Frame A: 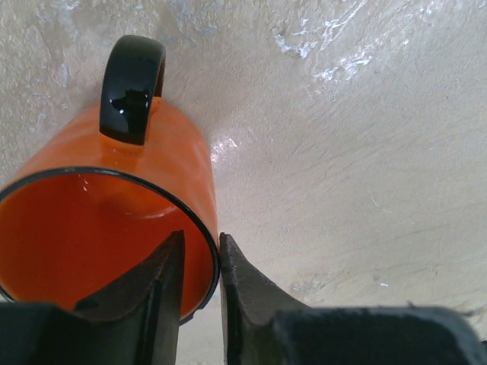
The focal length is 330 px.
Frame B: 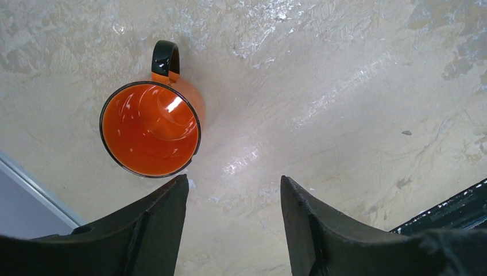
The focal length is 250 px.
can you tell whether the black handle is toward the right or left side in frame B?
left

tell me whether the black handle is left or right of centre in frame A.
left

